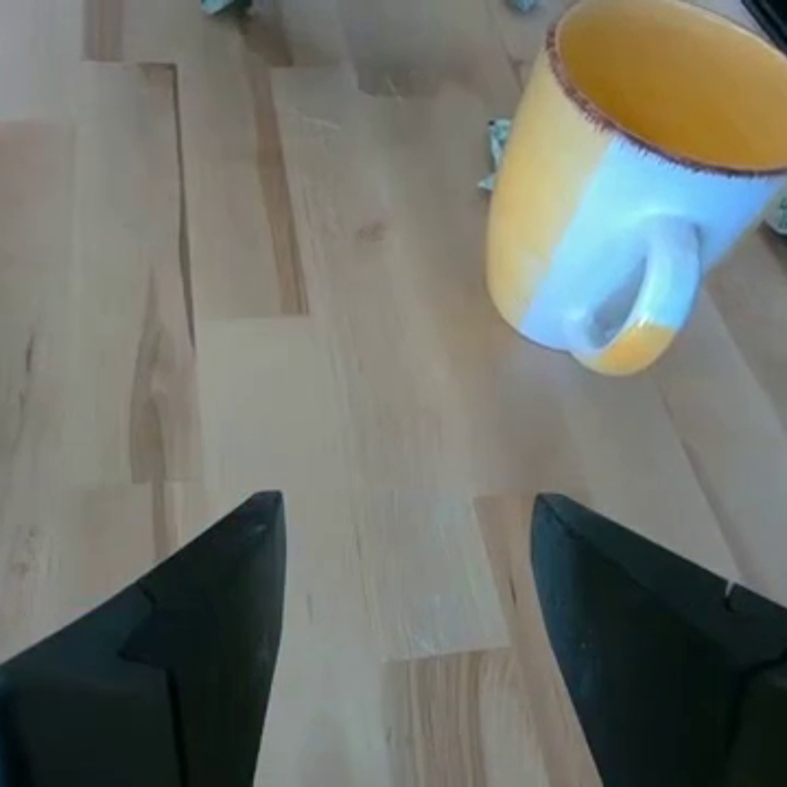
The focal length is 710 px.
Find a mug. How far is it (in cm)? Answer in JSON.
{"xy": [659, 116], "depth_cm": 25.2}
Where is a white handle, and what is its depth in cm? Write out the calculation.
Pixel: (619, 350)
Endpoints: (589, 366), (696, 233)
Apparent span = √((696 - 589)² + (366 - 233)²) = 171 px
Actual span ≈ 4.8 cm
Distance = focal length × actual span / apparent span = 710 × 4.8 / 171 = 19.9 cm
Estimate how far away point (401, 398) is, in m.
0.256
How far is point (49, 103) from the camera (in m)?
0.309
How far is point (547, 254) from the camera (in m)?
0.232
